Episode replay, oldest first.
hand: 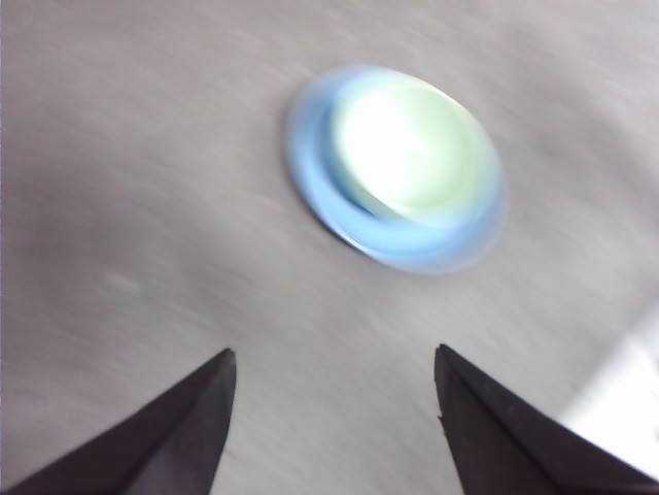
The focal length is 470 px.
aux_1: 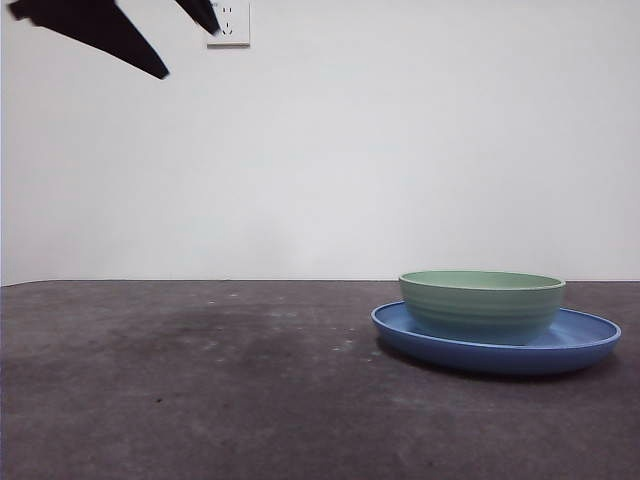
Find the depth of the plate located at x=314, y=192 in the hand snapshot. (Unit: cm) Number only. 38.8
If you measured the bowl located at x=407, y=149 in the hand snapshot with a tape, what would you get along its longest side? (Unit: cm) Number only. 23.1
